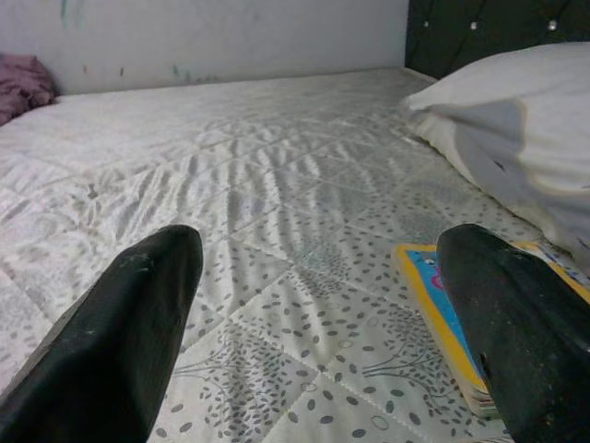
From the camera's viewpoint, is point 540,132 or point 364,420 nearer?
point 364,420

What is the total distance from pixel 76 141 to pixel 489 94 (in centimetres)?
81.3

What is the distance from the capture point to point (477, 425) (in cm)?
24.0

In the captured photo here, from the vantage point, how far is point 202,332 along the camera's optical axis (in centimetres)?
32.2

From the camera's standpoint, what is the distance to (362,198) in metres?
0.52

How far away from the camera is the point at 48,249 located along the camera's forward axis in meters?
0.45

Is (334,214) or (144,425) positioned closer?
(144,425)

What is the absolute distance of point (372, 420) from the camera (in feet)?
0.81

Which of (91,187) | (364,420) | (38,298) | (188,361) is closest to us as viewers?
(364,420)

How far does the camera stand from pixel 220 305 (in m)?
0.35

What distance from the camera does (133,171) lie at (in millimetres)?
655

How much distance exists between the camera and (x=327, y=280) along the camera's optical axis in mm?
372

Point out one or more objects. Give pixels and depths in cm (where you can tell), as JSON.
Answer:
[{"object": "purple cloth", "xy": [23, 79], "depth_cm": 115.1}, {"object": "book", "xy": [433, 275]}]

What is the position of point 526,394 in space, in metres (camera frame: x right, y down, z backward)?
(0.040, 0.031, -0.066)

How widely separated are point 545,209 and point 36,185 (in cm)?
73.5

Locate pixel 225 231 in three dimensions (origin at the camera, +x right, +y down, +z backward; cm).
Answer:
(-8.9, 1.4, -46.4)

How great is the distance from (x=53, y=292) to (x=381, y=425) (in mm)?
337

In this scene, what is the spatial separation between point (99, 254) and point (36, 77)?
1.08 m
